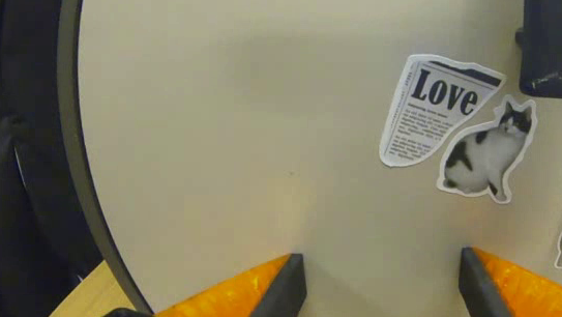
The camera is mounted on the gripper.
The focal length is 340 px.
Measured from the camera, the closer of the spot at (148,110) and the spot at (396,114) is the spot at (396,114).
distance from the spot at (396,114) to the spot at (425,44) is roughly 3.6 cm
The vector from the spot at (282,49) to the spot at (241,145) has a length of 5.2 cm.
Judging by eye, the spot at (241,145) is 15.2 cm from the camera.
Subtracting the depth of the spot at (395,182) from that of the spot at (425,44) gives -2.5 cm.
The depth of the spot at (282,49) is 13.2 cm.
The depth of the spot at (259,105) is 14.3 cm.
